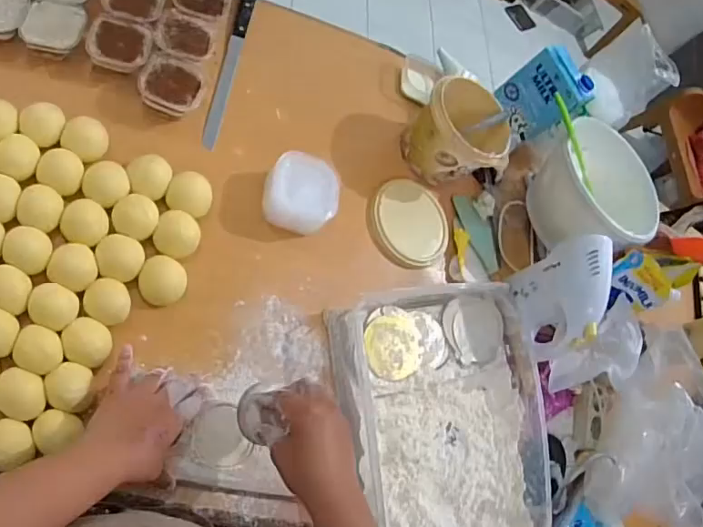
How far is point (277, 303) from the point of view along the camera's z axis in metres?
0.658

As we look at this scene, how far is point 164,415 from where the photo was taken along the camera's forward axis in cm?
49.1

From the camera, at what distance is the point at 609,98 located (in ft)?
2.690

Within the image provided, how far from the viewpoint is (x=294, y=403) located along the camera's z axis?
48.4cm

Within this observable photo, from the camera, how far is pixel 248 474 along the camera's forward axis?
577mm

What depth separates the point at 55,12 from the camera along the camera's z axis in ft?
1.902

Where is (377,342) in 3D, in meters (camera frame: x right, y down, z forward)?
(0.033, 0.093, 0.668)

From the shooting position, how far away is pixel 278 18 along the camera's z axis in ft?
2.601

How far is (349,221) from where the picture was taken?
2.430 feet

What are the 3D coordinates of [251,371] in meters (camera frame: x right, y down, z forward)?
(-0.110, 0.122, 0.620)

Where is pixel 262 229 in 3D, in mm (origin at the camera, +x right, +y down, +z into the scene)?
(-108, -41, 676)

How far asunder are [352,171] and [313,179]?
11.5cm

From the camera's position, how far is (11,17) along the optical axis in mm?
549
